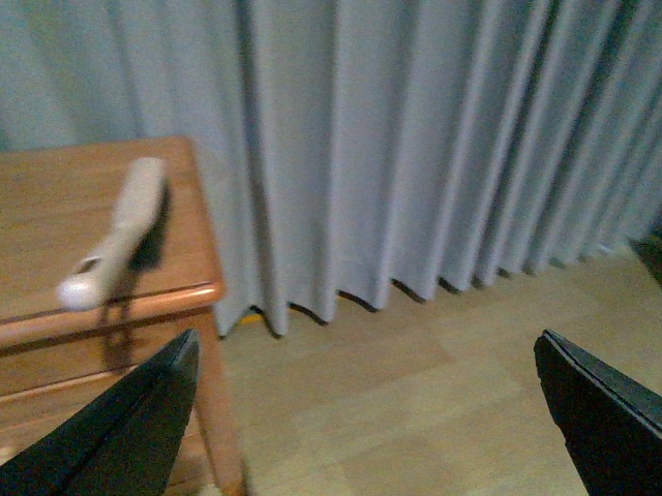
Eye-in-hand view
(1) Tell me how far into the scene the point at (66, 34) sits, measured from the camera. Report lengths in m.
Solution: 0.594
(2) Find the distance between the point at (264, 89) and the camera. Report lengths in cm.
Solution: 70.3
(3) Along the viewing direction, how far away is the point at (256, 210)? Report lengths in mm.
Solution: 916
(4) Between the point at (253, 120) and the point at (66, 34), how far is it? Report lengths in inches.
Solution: 12.0
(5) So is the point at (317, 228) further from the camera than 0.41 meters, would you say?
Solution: yep
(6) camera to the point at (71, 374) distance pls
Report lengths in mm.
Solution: 404
